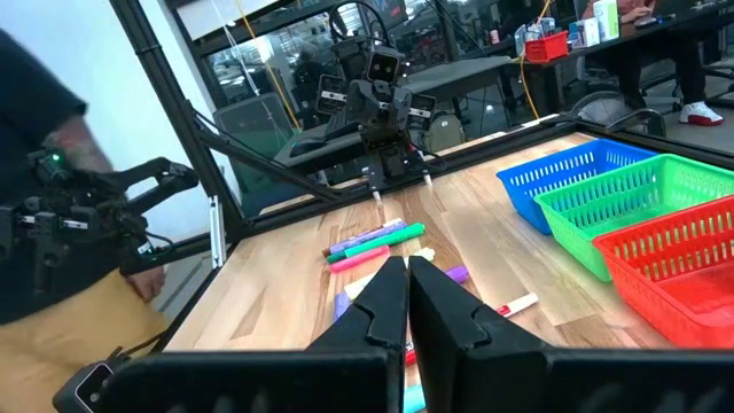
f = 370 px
> I'm wondering how far the surface at (55, 243) is from the surface at (568, 181).
1) 488 millimeters 2) 823 millimeters
2)
> Estimate the real-world distance between the surface at (171, 41) and the surface at (176, 172).
1) 2809 millimeters 2) 7848 millimeters 3) 4695 millimeters 4) 13117 millimeters
1)
> Estimate the real-world distance between the surface at (657, 116) and the surface at (504, 390).
1) 313 millimeters 2) 727 millimeters 3) 477 millimeters
2)
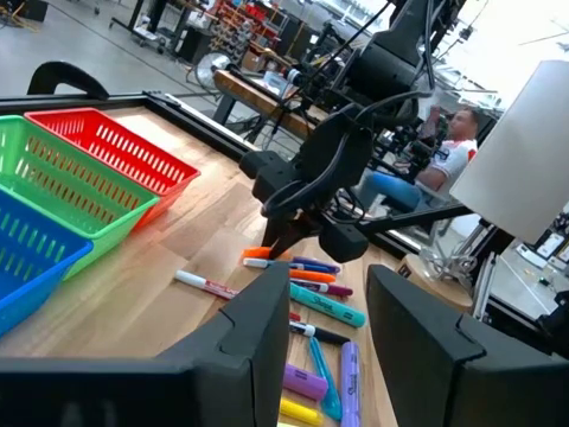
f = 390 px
> I'm wondering how far the surface at (45, 265) is from the surface at (255, 331).
1) 121 millimeters 2) 573 millimeters 3) 56 millimeters 4) 263 millimeters
4)
> Estimate the real-world distance between the surface at (532, 49) and the surface at (378, 248).
1) 9114 millimeters 2) 4412 millimeters
2)
> Estimate the real-world distance between the surface at (48, 317) and the surface at (555, 263).
1) 531 millimeters 2) 1120 millimeters 3) 4976 millimeters 4) 2361 millimeters
3)
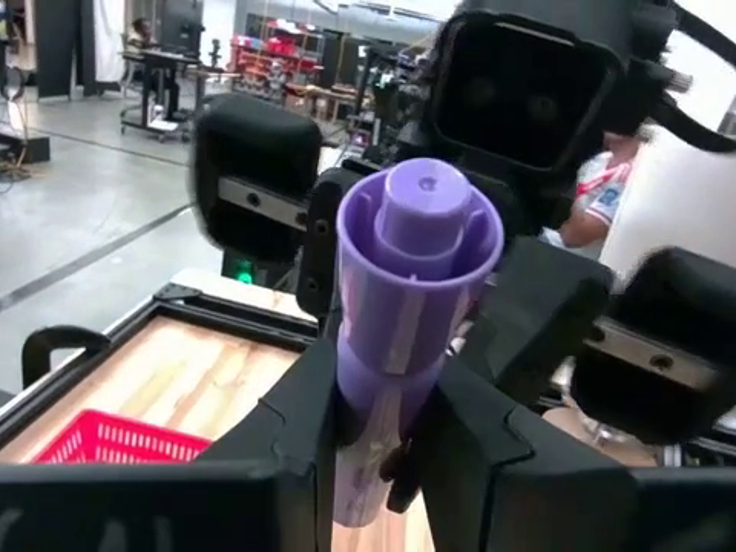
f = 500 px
> I'm wondering how far the surface at (413, 186) is from the surface at (583, 94).
1) 108 millimeters 2) 21 millimeters 3) 62 millimeters 4) 36 millimeters
1)
> Estimate the real-world distance between the surface at (55, 276) and the surface at (726, 331).
1) 23909 millimeters 2) 5856 millimeters 3) 11833 millimeters 4) 2898 millimeters
4)
> Estimate the real-world distance between the surface at (356, 348) and the surface at (213, 132).
1) 124 millimeters 2) 232 millimeters 3) 66 millimeters 4) 35 millimeters
1)
